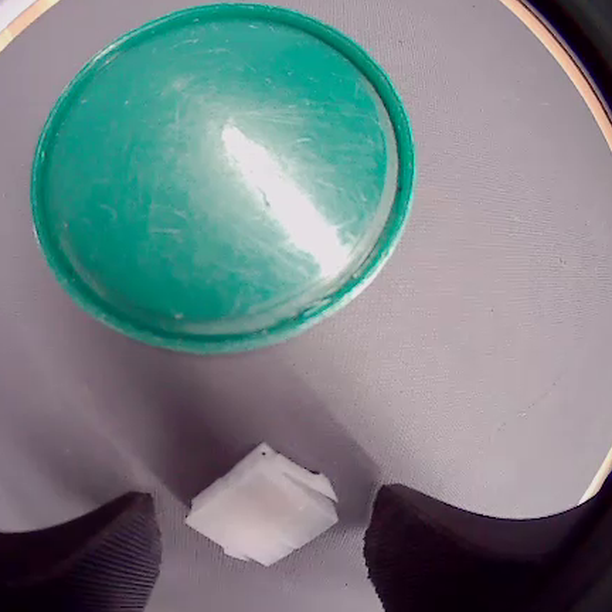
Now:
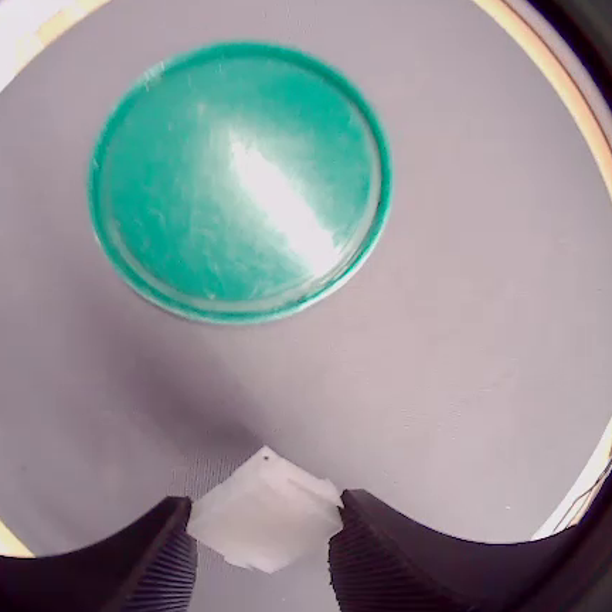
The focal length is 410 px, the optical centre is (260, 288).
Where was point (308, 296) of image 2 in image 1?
[308, 313]
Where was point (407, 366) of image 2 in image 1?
[432, 396]
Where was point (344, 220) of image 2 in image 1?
[354, 211]
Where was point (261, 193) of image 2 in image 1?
[241, 178]
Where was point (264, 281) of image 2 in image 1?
[248, 293]
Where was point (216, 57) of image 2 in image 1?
[188, 23]
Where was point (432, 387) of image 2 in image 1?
[460, 419]
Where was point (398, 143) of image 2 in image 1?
[416, 117]
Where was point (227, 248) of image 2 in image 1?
[197, 252]
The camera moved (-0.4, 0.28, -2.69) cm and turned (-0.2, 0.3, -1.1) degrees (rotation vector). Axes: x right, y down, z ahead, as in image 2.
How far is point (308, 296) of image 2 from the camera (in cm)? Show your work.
Match in image 1: (308, 313)
Lens distortion: small
Without the rotation = (308, 313) rotated by (0.2, -0.3, 1.1) degrees = (305, 312)
Parallax in y = 312 - 296 = 16 px
Pixels from centre = 312 - 288 = 24 px
Depth = (focal length * move down - pixels from centre * move ahead) / parallax = (410 * 0.28 - 24 * (-2.69)) / 16 = (114.8 - (-64.56)) / 16 = 179.36 / 16 = 11.2 cm
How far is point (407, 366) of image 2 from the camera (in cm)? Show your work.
Match in image 1: (432, 396)
Lens distortion: too large to triangulate
Estimated depth ≈ 10.9 cm
